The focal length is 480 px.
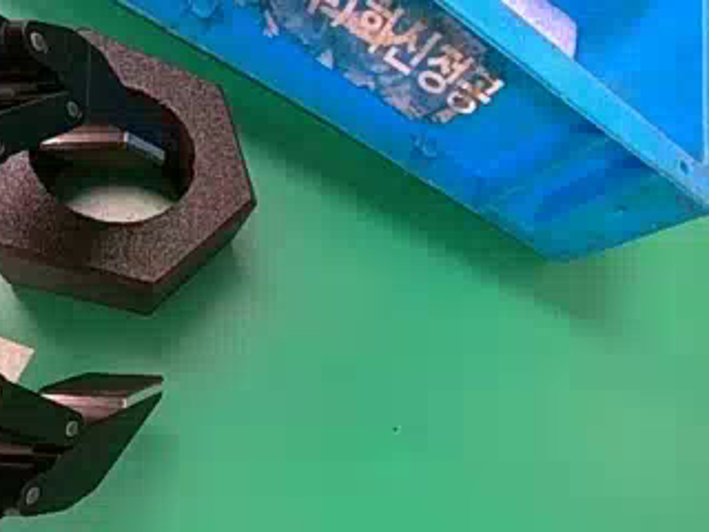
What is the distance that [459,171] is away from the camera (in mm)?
271

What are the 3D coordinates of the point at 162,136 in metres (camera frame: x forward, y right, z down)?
(0.187, -0.074, -0.050)

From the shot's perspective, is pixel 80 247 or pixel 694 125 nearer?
pixel 80 247

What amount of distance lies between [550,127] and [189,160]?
0.540 ft

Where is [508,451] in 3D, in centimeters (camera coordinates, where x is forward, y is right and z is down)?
(25.9, 8.5, 10.2)

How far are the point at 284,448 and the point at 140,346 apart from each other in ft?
0.246

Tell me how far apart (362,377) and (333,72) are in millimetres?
154

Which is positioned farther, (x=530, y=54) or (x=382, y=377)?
(x=382, y=377)

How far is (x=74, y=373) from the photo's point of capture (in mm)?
184

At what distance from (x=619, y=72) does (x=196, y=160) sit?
0.293 m

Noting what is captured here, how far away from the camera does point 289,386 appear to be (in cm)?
21.8

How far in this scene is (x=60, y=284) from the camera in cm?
16.9

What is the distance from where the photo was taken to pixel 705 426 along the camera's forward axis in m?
0.335

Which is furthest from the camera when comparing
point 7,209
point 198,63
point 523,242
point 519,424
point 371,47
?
point 523,242

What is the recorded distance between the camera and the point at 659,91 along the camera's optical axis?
0.280 meters

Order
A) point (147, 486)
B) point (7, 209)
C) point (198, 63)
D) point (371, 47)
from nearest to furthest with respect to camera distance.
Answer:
point (7, 209), point (147, 486), point (371, 47), point (198, 63)

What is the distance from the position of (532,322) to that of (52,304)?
9.85 inches

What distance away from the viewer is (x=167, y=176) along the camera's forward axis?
21.4 cm

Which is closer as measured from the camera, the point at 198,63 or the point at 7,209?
the point at 7,209

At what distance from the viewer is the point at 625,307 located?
331 millimetres

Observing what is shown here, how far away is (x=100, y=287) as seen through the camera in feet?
0.540

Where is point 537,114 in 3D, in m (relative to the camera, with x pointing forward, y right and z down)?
(0.223, 0.086, -0.072)

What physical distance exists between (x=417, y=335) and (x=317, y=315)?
5.7cm
